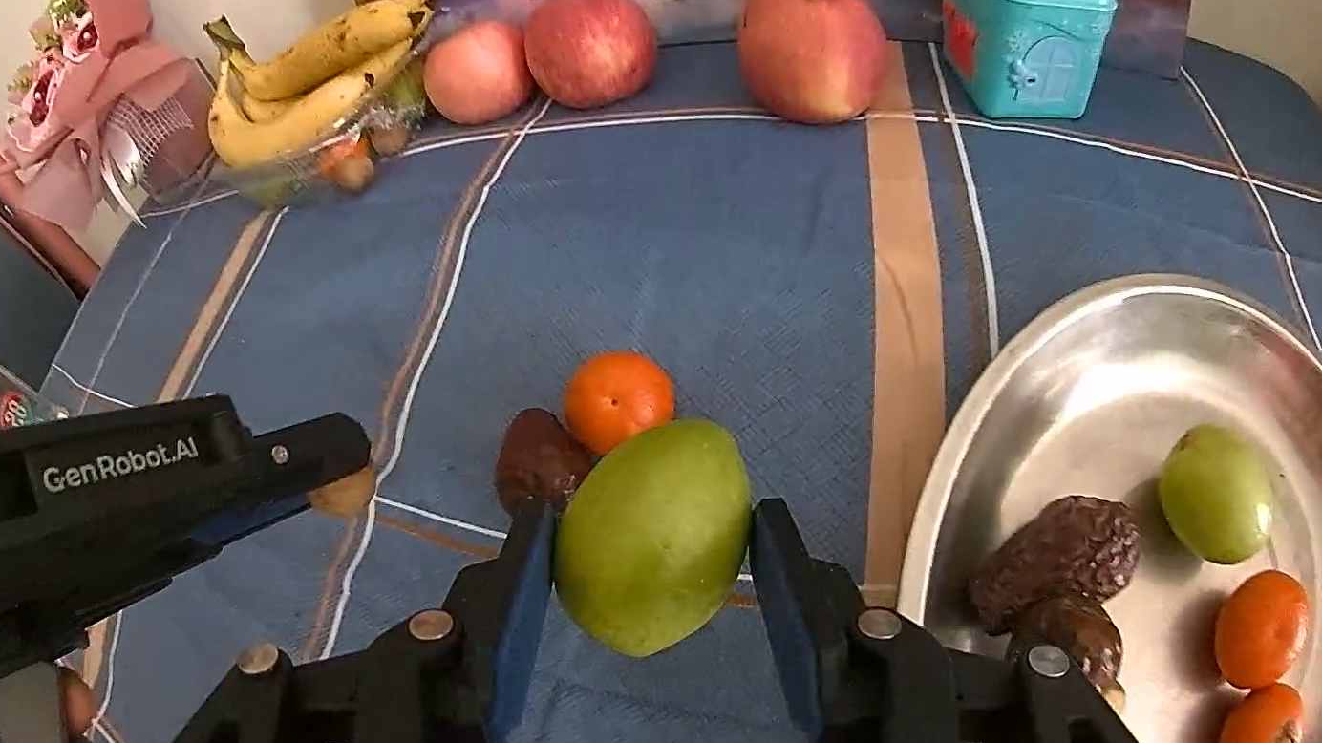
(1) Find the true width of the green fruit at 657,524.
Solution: Around 3.6 cm.
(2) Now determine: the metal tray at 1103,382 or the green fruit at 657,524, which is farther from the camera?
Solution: The metal tray.
